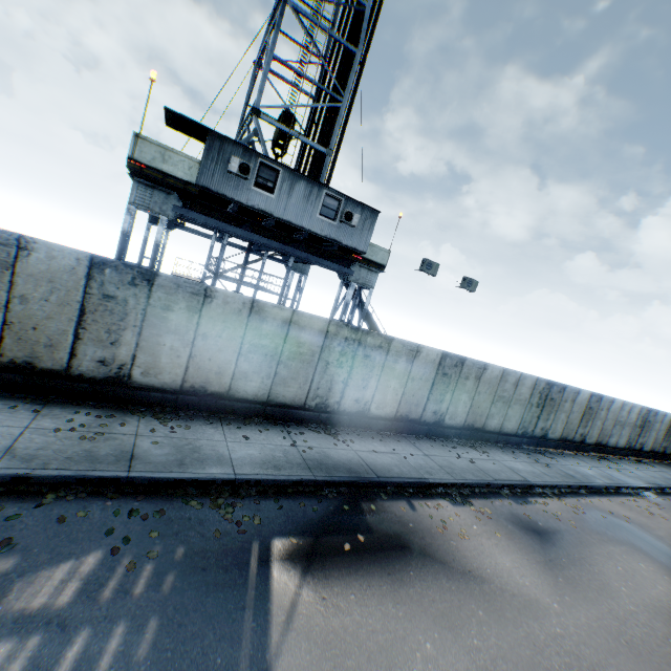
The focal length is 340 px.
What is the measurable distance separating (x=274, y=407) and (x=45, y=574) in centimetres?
629

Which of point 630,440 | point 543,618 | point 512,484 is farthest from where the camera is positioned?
point 630,440

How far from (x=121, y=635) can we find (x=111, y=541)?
4.70 feet

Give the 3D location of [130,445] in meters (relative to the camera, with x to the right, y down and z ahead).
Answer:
(-4.20, 2.25, 6.88)

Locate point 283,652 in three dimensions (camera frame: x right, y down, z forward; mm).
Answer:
(-634, 3874, 4098)

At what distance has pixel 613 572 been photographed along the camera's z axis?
8.09m

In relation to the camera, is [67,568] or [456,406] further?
[456,406]

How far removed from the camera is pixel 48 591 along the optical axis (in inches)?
156

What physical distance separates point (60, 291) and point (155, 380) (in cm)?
283

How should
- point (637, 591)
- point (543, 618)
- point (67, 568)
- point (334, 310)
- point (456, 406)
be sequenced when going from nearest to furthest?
point (67, 568)
point (543, 618)
point (637, 591)
point (456, 406)
point (334, 310)

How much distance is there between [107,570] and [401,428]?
977 cm

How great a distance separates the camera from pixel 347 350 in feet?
35.5

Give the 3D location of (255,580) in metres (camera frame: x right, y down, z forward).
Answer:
(-1.18, 3.61, 4.95)

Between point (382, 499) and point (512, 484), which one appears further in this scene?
point (512, 484)

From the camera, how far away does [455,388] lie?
1332cm

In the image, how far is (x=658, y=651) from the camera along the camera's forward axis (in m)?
6.02

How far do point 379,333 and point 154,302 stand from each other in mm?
6626

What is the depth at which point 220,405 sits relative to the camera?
9430mm

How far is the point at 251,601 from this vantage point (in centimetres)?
461

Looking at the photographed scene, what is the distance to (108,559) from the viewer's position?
457 centimetres

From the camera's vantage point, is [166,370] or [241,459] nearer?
[241,459]

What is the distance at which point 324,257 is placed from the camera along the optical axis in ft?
58.3

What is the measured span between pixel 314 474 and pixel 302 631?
356 centimetres
